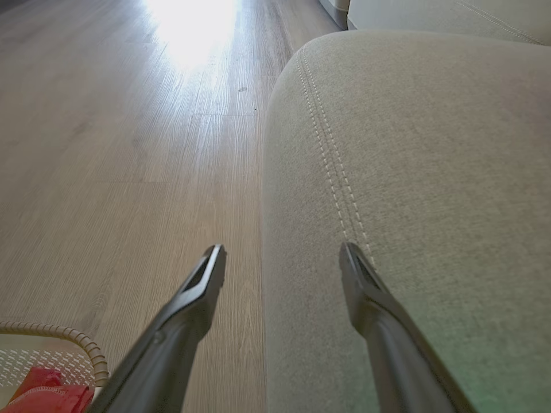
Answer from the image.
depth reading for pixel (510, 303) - 92 mm
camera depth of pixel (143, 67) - 1050 mm
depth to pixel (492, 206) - 116 mm
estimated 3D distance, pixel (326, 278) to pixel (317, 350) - 32 mm
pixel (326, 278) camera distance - 135 mm
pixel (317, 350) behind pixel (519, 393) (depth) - 52 mm
